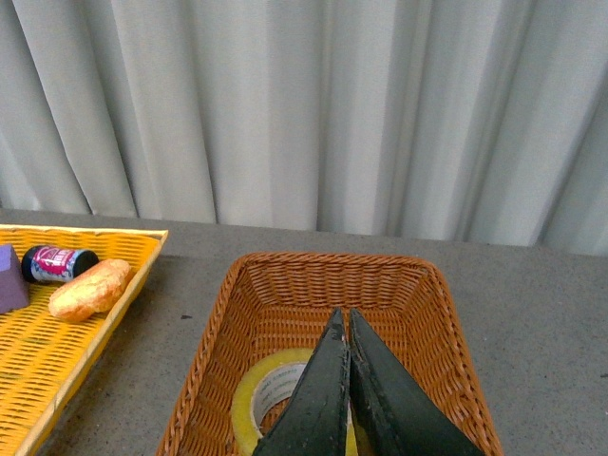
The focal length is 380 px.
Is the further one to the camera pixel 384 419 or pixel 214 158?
pixel 214 158

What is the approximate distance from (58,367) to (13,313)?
127mm

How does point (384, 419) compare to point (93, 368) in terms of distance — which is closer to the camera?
point (384, 419)

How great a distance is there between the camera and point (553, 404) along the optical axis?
363 mm

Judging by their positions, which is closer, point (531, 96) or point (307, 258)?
point (307, 258)

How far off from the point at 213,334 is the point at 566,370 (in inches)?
14.53

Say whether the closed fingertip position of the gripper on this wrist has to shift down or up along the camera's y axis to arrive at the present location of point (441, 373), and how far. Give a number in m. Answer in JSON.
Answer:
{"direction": "down", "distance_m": 0.106}

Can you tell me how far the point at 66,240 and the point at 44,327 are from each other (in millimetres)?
128

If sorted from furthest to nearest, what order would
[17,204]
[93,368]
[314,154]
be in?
[17,204]
[314,154]
[93,368]

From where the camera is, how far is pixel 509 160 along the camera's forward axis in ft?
1.85

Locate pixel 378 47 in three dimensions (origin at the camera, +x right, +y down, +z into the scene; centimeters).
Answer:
(9.3, -23.4, 47.5)

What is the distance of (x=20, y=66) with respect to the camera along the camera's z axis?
0.52 m

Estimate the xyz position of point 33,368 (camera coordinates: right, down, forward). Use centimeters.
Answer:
(-28.2, 14.1, 39.0)

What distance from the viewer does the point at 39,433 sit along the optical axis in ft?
0.94

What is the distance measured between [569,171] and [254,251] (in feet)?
1.59

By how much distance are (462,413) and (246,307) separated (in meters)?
0.24

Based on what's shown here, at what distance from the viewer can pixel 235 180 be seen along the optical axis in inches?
23.80

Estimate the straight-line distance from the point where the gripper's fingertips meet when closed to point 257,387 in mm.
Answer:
227

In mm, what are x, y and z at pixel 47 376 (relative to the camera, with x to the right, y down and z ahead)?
(-261, 146, 381)

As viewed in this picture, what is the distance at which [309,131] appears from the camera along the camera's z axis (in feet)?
1.78

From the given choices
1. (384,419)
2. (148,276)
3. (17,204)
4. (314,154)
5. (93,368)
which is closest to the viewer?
(384,419)

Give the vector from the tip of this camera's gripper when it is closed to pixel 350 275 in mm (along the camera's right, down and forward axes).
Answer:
(46, 29, 351)

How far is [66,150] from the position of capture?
576 mm

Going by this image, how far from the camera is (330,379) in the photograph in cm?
7.2

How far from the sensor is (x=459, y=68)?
0.49 metres

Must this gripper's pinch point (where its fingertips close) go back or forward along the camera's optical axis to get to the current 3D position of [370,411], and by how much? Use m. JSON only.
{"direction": "back", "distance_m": 0.029}

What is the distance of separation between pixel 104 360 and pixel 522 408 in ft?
1.41
